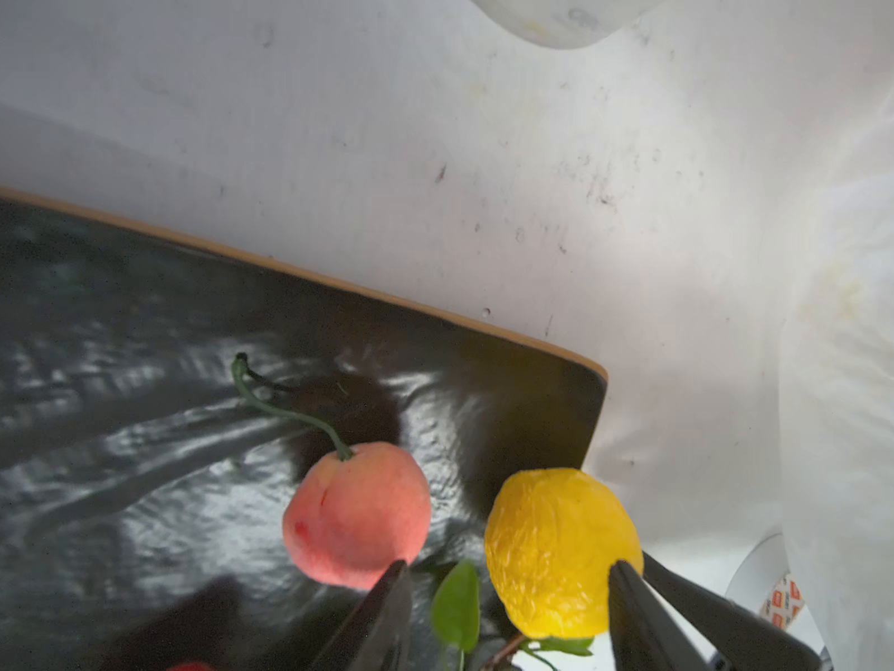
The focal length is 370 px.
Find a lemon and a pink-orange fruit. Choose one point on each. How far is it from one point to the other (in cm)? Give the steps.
Lemon: pixel (559, 525), depth ≈ 12.1 cm
Pink-orange fruit: pixel (358, 513), depth ≈ 10.4 cm
Difference in the image plane ≈ 6.0 cm
Depth difference = 12.1 − 10.4 = 1.7 cm
Total distance = √(difference in the image plane² + depth difference²) = √(6.0² + 1.7²) = 6.2 cm
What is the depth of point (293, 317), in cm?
11.2
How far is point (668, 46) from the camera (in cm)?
14.9
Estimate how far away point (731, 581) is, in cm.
31.7
